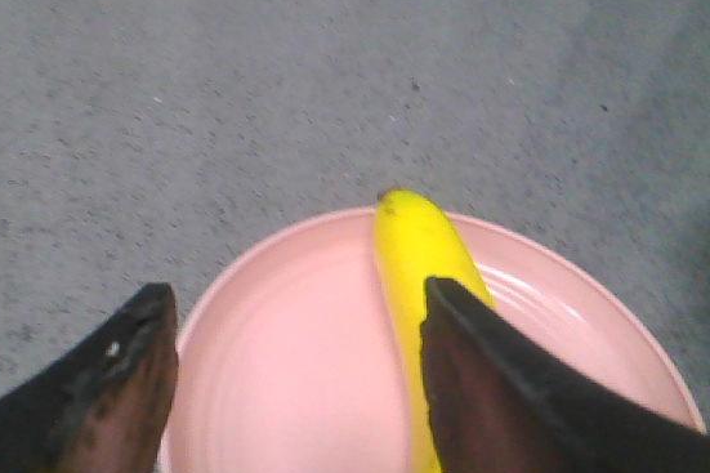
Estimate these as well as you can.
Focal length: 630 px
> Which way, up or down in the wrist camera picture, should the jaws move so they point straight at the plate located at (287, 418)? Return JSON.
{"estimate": "down"}
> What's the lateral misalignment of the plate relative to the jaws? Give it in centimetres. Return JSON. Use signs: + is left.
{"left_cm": 0.2}
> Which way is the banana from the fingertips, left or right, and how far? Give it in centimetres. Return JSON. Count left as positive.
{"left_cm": -5.4}
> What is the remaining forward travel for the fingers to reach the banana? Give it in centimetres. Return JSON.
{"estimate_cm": 14.3}
